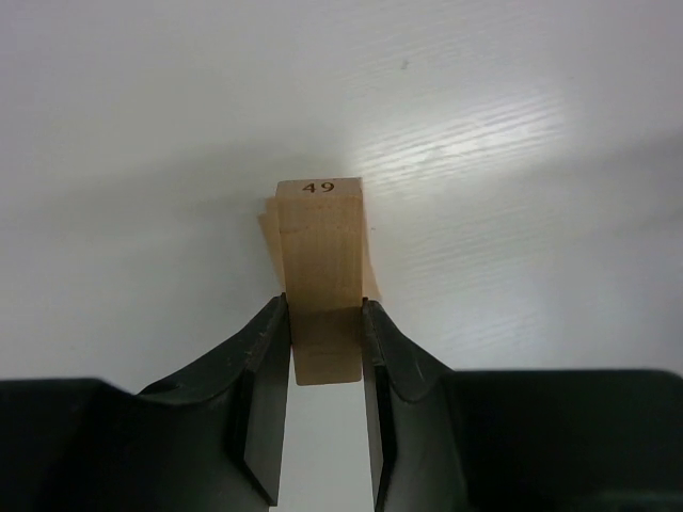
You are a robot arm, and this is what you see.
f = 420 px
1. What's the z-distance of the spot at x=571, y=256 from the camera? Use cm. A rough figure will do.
27 cm
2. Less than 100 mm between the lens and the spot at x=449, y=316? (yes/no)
no
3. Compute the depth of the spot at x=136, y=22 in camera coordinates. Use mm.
239 mm
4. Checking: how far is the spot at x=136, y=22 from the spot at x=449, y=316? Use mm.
261 mm
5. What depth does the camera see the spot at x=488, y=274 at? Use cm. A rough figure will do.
27 cm
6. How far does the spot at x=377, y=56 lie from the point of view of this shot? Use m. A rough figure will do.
0.25 m
